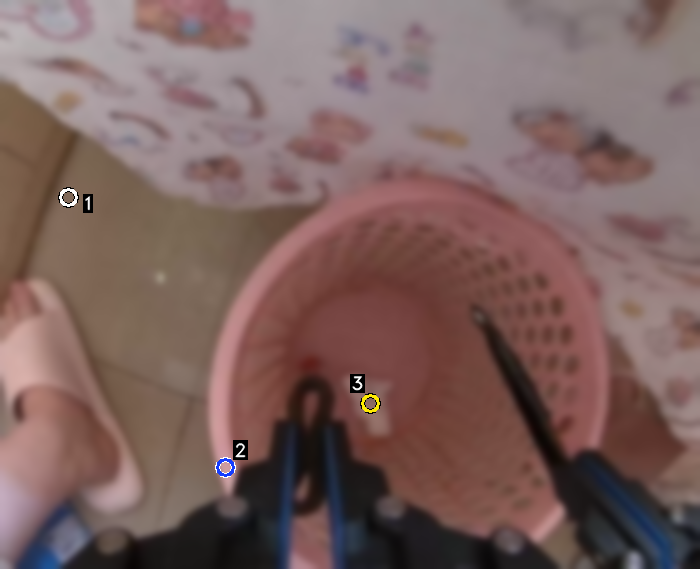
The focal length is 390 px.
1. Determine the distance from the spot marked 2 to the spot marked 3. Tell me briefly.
About 24.0 centimeters apart.
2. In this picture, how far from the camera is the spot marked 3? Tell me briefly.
Roughly 38.8 centimeters from the viewpoint.
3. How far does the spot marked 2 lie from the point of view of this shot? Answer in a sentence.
The depth is 16.6 centimeters.
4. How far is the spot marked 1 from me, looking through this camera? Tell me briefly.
35.1 centimeters from the camera.
